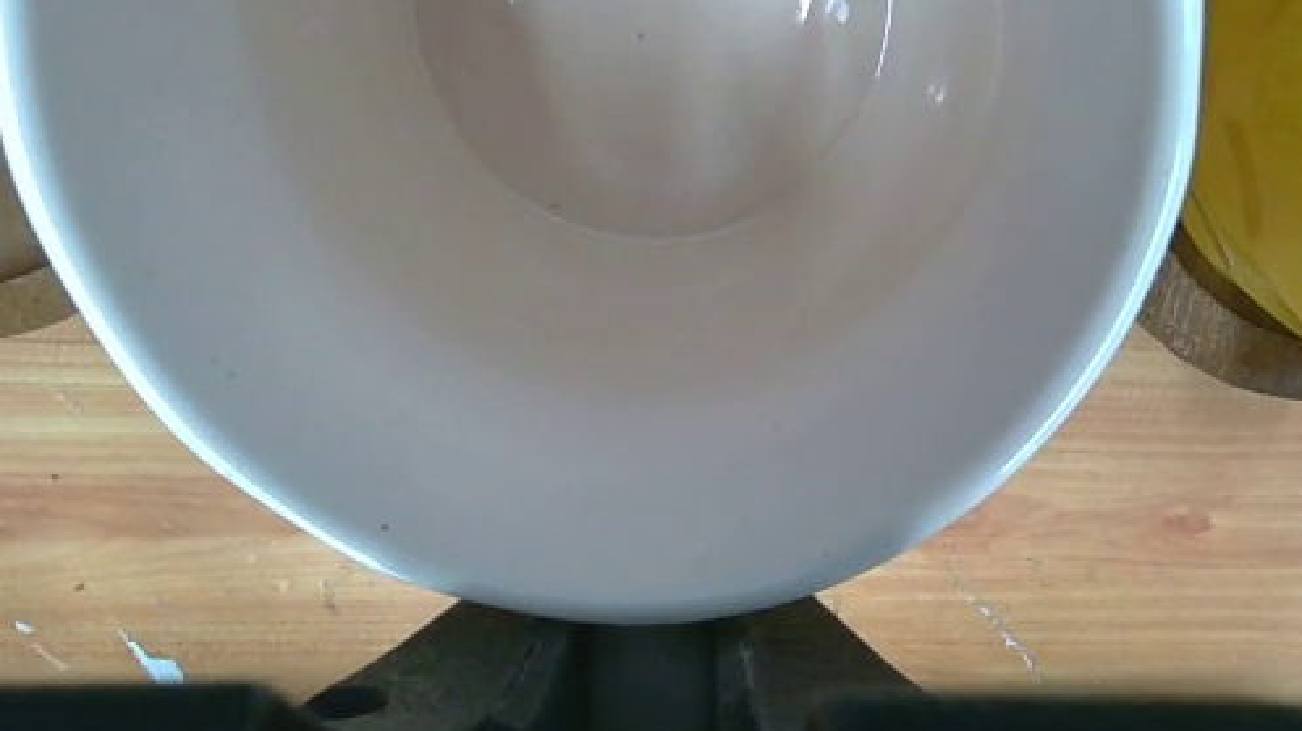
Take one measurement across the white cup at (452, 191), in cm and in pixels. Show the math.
Actual span ≈ 9.1 cm
Edge pixels: (22, 191), (1180, 191)
Span in the image = 1180 − 22 = 1158 px
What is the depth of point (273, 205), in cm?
10.2
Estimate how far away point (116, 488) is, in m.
0.20
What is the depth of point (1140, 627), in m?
0.21
